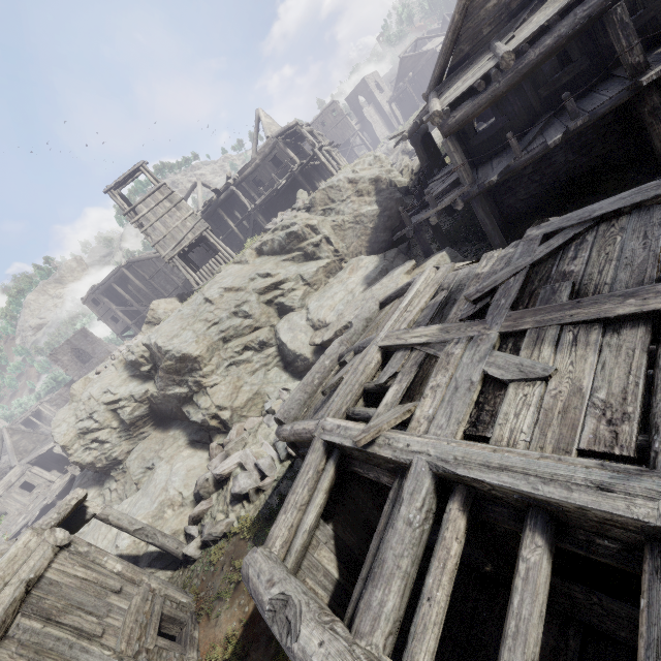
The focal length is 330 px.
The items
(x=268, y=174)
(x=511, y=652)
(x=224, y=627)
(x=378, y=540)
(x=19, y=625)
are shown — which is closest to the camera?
(x=511, y=652)

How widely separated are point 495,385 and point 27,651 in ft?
29.1

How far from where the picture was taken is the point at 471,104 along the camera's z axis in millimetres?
10188

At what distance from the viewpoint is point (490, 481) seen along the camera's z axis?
3.06 m

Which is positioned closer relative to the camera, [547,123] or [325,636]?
[325,636]

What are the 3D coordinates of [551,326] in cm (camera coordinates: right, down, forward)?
(268, -4, 402)

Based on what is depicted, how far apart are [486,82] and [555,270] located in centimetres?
1032

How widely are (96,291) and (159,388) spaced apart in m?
31.4

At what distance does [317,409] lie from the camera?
23.2 feet

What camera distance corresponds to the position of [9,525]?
25.5m

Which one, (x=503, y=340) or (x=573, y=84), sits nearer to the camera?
(x=503, y=340)

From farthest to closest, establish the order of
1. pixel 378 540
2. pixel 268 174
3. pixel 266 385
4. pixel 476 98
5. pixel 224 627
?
1. pixel 268 174
2. pixel 266 385
3. pixel 476 98
4. pixel 224 627
5. pixel 378 540

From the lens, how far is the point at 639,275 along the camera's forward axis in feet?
12.4

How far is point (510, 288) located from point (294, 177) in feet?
82.8

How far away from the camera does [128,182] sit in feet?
77.7

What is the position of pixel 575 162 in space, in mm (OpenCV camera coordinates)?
(8645, -5915, 11648)

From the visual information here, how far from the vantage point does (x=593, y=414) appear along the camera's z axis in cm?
300

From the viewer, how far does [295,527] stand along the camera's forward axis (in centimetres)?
499

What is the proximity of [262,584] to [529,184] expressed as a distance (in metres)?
14.7

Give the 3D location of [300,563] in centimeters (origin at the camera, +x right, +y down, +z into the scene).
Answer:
(-44, 335, 475)

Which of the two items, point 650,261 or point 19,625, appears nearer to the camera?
point 650,261

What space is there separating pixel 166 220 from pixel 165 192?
1798mm

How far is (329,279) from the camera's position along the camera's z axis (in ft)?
61.0
